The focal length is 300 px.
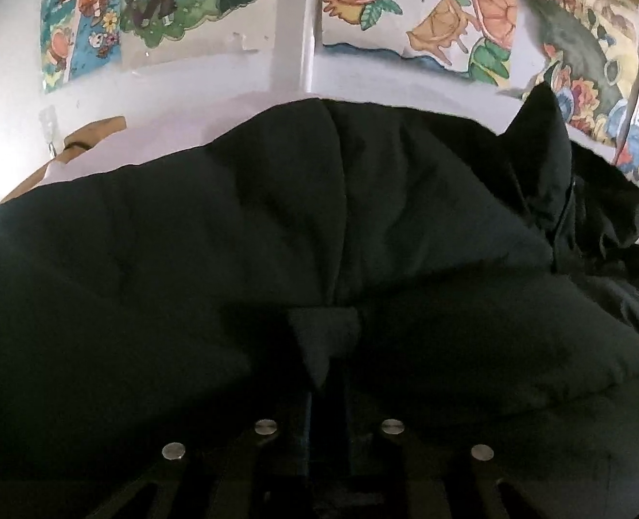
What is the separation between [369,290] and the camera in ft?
0.422

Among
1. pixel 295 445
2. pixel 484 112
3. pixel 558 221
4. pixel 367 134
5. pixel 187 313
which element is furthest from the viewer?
pixel 484 112

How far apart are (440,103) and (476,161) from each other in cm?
23.0

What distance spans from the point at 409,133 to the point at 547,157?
110 millimetres

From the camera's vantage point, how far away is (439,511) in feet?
0.136

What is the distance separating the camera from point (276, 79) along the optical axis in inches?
13.99

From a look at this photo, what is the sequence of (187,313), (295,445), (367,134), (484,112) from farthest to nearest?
(484,112)
(367,134)
(187,313)
(295,445)

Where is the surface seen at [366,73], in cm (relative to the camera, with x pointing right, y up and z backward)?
(6.1, 25.1, -33.9)

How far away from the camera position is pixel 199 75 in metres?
0.351

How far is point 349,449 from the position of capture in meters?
0.067

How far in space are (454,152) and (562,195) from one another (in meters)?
0.097

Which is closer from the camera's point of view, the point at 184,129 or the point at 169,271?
the point at 169,271

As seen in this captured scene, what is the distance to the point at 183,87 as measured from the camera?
1.189 feet

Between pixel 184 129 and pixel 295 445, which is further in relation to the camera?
pixel 184 129

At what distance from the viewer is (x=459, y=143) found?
0.185 metres

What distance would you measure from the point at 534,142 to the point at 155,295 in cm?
24.8

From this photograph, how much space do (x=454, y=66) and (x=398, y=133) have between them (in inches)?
10.64

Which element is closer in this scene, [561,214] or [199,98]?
[561,214]

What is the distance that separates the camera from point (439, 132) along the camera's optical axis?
18.4cm

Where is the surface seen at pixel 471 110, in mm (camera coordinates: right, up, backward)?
(213, 219, -347)

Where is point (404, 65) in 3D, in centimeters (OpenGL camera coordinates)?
(10.9, 26.0, -32.0)

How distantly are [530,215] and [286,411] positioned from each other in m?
0.207

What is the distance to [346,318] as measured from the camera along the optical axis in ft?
0.379
